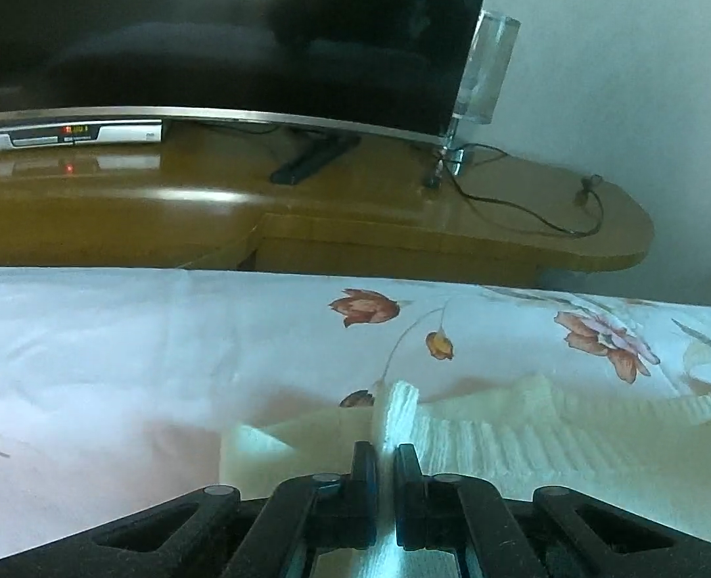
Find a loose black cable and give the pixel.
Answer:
(528, 204)

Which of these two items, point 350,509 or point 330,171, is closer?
point 350,509

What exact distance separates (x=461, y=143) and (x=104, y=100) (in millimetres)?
627

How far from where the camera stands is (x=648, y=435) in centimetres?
19.5

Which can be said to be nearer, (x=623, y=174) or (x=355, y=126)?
(x=355, y=126)

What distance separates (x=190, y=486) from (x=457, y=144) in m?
0.837

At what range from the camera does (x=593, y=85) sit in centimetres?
88.5

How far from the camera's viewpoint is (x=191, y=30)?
1.822ft

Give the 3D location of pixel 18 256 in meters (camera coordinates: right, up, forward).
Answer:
(-0.451, 0.055, 0.546)

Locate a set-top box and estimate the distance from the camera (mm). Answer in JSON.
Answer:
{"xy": [78, 134], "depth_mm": 604}

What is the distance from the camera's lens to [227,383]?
182mm

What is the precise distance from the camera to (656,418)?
0.208 meters

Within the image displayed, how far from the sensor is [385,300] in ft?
0.832

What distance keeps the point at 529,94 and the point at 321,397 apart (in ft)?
2.965

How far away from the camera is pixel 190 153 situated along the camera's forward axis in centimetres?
64.2

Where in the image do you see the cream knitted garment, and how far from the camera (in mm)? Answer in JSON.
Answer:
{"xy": [515, 442], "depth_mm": 170}

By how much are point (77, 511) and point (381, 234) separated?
19.20 inches

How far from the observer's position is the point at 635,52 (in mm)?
845

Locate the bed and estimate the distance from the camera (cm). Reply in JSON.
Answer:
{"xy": [56, 356], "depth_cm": 17.3}

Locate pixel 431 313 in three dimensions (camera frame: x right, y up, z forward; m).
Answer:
(0.039, -0.012, 0.251)

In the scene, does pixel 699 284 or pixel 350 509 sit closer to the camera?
pixel 350 509

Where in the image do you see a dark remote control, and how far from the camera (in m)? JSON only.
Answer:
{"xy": [312, 162], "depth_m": 0.637}
